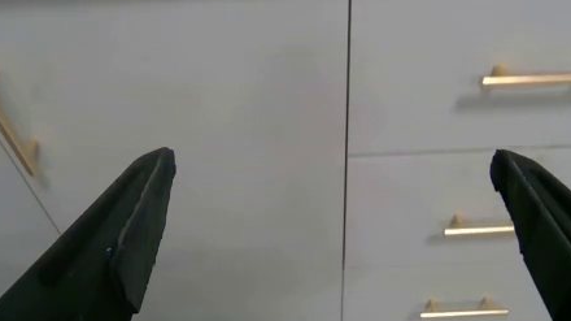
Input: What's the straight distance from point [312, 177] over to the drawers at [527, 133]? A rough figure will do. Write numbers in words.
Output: two hundred fifty-eight millimetres
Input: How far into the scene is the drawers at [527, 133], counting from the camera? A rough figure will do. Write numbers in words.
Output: four hundred eighty-one millimetres
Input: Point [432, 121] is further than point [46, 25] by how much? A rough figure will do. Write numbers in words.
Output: sixty-seven millimetres
